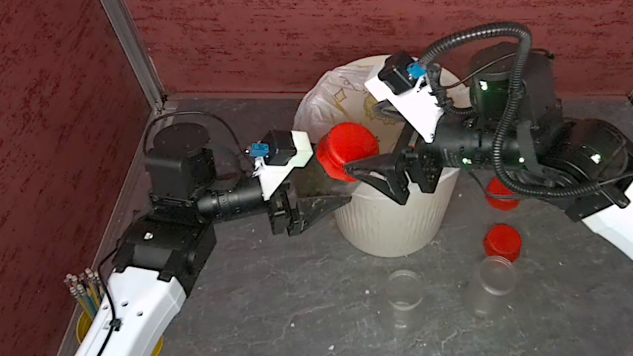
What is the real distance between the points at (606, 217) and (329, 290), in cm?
60.2
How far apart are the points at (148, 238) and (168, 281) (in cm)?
5.7
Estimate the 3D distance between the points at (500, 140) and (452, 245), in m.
0.565
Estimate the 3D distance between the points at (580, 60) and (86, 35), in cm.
105.8
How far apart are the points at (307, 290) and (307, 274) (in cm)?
3.2
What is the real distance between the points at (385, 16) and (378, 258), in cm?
50.7
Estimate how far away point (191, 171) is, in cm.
53.6
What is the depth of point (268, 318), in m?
0.887
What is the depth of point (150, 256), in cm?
50.9
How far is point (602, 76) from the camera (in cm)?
121.4
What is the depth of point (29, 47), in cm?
81.6
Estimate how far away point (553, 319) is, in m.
0.897
